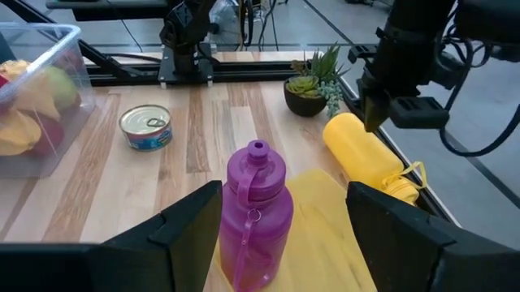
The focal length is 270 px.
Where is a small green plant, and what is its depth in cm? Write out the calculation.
Position in the image: (302, 84)
Endpoints: (286, 87), (316, 87)
Apparent size = 316 - 286 = 30 px
Physical size: about 6.0 cm
Distance from the camera = focal length * physical size / apparent size = 270 * 6.0 / 30 = 54.0 cm
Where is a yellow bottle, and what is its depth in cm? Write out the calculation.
Position in the image: (370, 163)
Endpoints: (325, 127), (417, 194)
Apparent size = sqrt((417 - 325)^2 + (194 - 127)^2) = 114 px
Physical size: about 17.8 cm
Distance from the camera = focal length * physical size / apparent size = 270 * 17.8 / 114 = 42.2 cm
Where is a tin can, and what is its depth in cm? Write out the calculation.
Position in the image: (145, 125)
Endpoints: (123, 132), (170, 124)
Apparent size = sqrt((170 - 123)^2 + (132 - 124)^2) = 48 px
Physical size: about 7.7 cm
Distance from the camera = focal length * physical size / apparent size = 270 * 7.7 / 48 = 43.3 cm
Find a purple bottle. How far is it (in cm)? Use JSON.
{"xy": [257, 203], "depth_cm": 20.5}
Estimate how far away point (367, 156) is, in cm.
40.9
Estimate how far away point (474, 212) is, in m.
1.486
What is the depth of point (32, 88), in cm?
33.6
